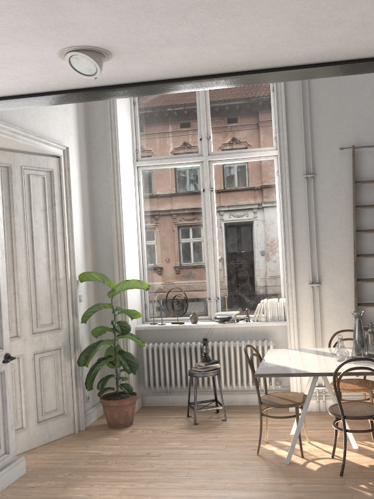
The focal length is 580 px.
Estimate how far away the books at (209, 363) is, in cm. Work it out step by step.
Opposite edges: (195, 364), (219, 363)
Actual span: about 26.3 cm
Apparent span = sqrt((219 - 195)^2 + (364 - 363)^2) = 24 px
Distance from the camera = focal length * actual span / apparent span = 580 * 26.3 / 24 = 635.6 cm
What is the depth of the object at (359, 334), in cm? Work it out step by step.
Opposite edges: (358, 311), (358, 357)
Actual span: about 41.2 cm
Apparent span = 357 - 311 = 46 px
Distance from the camera = focal length * actual span / apparent span = 580 * 41.2 / 46 = 519.5 cm
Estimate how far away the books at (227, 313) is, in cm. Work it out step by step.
Opposite edges: (215, 314), (239, 312)
Actual span: about 28.6 cm
Apparent span = sqrt((239 - 215)^2 + (314 - 312)^2) = 24 px
Distance from the camera = focal length * actual span / apparent span = 580 * 28.6 / 24 = 691.2 cm
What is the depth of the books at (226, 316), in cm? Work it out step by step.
Opposite edges: (215, 316), (236, 316)
Actual span: about 24.5 cm
Apparent span = 236 - 215 = 21 px
Distance from the camera = focal length * actual span / apparent span = 580 * 24.5 / 21 = 676.7 cm
